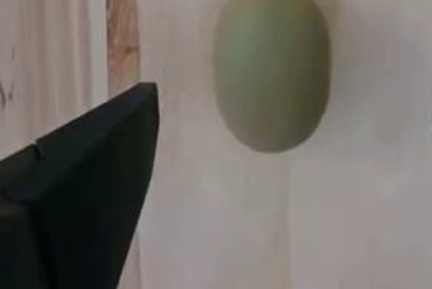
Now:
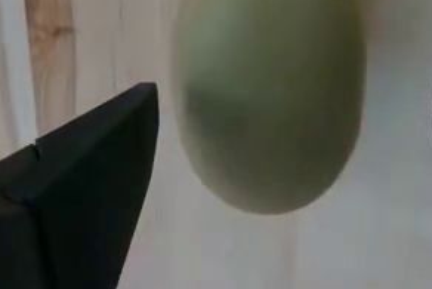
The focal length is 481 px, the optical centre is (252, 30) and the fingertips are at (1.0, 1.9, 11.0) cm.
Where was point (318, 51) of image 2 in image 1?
[305, 43]
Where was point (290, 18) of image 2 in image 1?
[288, 25]
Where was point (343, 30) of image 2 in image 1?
[317, 33]
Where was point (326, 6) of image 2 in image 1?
[308, 20]
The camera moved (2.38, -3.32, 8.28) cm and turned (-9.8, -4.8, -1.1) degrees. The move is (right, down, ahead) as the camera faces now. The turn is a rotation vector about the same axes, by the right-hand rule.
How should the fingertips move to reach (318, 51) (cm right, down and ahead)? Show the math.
In image 1: (305, 43)
Lens distortion: small
With the camera's turn undone = (305, 43) rotated by (9.8, 4.8, 1.1) degrees = (348, -39)
Shift in y = -39 - 51 = -90 px
Pixels from centre = -39 - 30 = -69 px
Depth = (focal length * move down - pixels from centre * move ahead) / shift = (481 * (-3.32) - (-69) * 8.28) / (-90) = (-1596.92 - (-571.32)) / (-90) = -1025.6 / (-90) = 11.4 cm
Right of the camera = (x - centre x) * depth / focal length = (318 - 252) * 11.4 / 481 = 1.6 cm
Down from the camera = (y - centre y) * depth / focal length = (51 - 30) * 11.4 / 481 = 0.5 cm
Offset = (right, down, depth) - fingertips = (1.6, 0.5, 11.4) - (1.0, 1.9, 11.0) = (0.6, -1.4, 0.4) cm
Is that point where the fingertips would close? maybe
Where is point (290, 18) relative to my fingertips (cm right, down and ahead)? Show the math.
In image 1: (288, 25)
Lens distortion: small
With the camera's turn undone = (288, 25) rotated by (9.8, 4.8, 1.1) degrees = (331, -58)
Shift in y = -58 - 18 = -76 px
Pixels from centre = -58 - 30 = -88 px
Depth = (focal length * move down - pixels from centre * move ahead) / shift = (481 * (-3.32) - (-88) * 8.28) / (-76) = (-1596.92 - (-728.64)) / (-76) = -868.28 / (-76) = 11.4 cm
Right of the camera = (x - centre x) * depth / focal length = (290 - 252) * 11.4 / 481 = 0.9 cm
Down from the camera = (y - centre y) * depth / focal length = (18 - 30) * 11.4 / 481 = -0.3 cm
Offset = (right, down, depth) - fingertips = (0.9, -0.3, 11.4) - (1.0, 1.9, 11.0) = (-0.1, -2.2, 0.4) cm
Is that point where the fingertips would close? no
